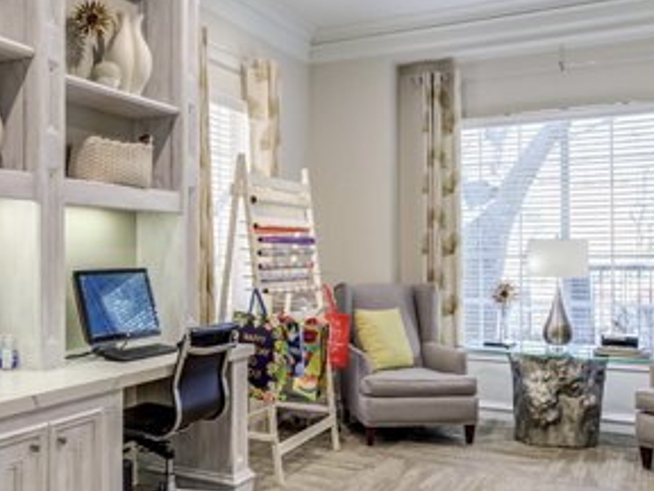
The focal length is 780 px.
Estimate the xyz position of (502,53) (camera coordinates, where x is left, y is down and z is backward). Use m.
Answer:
(-1.30, -1.45, -6.22)

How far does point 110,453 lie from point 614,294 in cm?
422

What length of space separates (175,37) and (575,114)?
334 cm

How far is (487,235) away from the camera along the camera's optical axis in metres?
6.37

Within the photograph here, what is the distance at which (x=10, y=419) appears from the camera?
2485mm

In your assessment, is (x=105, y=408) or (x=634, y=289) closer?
(x=105, y=408)

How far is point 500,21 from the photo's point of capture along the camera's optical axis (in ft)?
19.8

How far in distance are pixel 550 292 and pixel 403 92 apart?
6.35ft

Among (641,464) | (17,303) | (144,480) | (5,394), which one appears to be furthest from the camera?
(641,464)

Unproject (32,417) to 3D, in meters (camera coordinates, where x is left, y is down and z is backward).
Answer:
(1.02, 0.60, -2.59)

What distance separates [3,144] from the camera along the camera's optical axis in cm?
309

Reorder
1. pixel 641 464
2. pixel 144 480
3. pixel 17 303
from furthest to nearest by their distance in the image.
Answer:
pixel 641 464 > pixel 144 480 > pixel 17 303

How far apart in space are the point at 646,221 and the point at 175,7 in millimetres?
3740

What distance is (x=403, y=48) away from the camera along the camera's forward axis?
20.7 feet

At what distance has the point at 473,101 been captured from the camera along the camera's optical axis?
6.40 metres

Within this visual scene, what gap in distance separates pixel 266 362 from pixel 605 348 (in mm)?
2516

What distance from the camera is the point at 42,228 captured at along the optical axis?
3038mm

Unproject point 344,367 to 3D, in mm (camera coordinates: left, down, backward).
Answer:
(-101, 829, -5366)

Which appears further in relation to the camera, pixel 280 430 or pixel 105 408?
pixel 280 430

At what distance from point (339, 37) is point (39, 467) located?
4.65 meters

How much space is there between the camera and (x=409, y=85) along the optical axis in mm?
6470

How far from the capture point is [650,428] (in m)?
4.89

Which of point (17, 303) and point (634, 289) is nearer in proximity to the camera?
point (17, 303)
